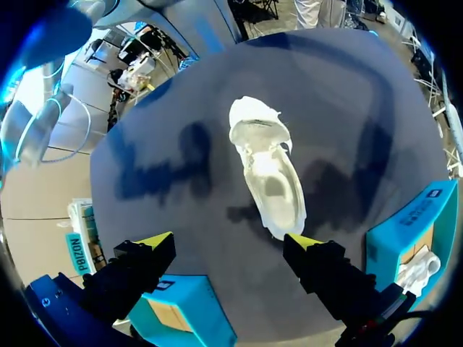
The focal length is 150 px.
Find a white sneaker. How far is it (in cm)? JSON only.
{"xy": [257, 133], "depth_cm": 18.6}
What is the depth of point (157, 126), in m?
0.43
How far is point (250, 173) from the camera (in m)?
0.21
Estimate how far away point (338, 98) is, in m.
0.27
